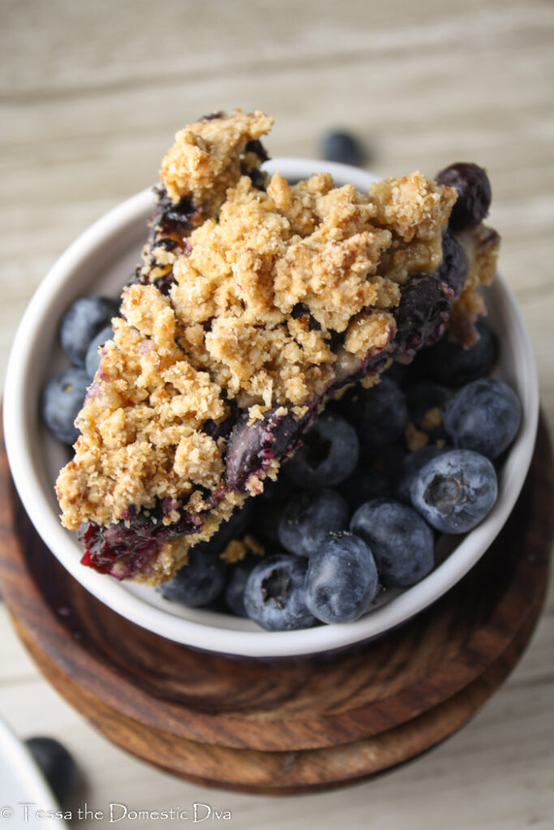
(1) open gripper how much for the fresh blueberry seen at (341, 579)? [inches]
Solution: 0.6
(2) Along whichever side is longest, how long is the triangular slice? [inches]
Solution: 3.1
